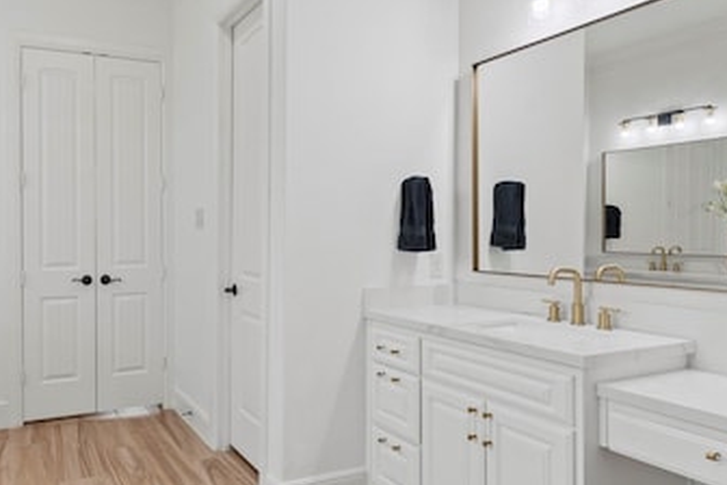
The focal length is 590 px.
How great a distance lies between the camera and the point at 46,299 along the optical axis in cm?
343

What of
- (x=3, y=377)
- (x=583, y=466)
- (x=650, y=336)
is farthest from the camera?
(x=3, y=377)

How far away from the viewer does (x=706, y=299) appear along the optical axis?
2161 mm

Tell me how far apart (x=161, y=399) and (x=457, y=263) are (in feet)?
7.30

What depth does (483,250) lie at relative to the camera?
9.65 feet

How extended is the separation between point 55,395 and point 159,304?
0.87m

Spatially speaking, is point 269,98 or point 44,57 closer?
point 269,98

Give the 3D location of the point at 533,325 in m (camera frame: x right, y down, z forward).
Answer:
(0.64, 0.32, 2.51)

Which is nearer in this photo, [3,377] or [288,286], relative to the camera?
[288,286]

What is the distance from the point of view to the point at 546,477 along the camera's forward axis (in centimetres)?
198

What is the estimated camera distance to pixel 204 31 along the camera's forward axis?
329 centimetres

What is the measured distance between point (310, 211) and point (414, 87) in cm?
82

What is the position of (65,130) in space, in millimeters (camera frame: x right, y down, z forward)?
(-1900, -714, 3454)

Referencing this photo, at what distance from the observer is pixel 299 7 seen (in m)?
2.51

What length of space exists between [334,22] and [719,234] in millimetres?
1635

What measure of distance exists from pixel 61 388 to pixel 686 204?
3.41 m

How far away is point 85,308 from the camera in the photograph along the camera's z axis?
3564 millimetres

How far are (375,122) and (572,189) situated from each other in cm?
86

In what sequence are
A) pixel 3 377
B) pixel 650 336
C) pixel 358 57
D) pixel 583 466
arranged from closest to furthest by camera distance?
pixel 583 466, pixel 650 336, pixel 358 57, pixel 3 377

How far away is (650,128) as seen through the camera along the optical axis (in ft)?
7.56

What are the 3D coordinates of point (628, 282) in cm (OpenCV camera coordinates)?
(93, 14, 239)

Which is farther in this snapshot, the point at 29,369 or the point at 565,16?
the point at 29,369

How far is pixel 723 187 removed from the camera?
2.13m
